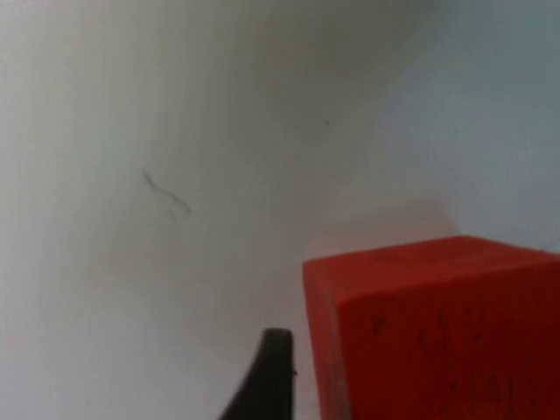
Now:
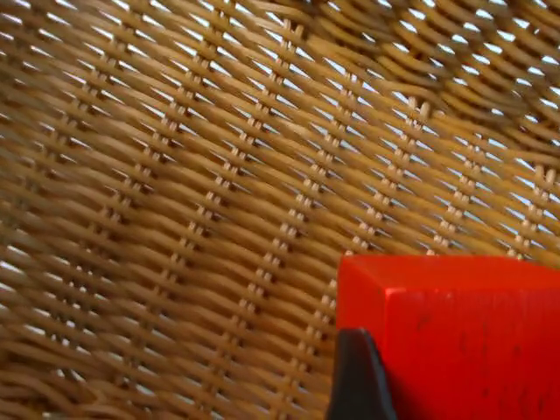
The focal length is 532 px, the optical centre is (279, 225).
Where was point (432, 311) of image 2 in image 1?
moved
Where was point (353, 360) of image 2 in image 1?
on the gripper
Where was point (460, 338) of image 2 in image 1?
moved
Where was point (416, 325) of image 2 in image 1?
moved
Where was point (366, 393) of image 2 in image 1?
on the gripper
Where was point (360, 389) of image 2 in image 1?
on the gripper
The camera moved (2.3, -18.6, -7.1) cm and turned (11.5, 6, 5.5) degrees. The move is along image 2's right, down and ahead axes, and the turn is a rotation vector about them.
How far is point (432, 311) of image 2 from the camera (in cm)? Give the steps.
In image 1: it moved, so can't triangulate
Estimated depth ≈ 10.5 cm
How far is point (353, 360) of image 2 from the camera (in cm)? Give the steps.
In image 1: it moves with the camera, so can't triangulate
Estimated depth ≈ 10.0 cm
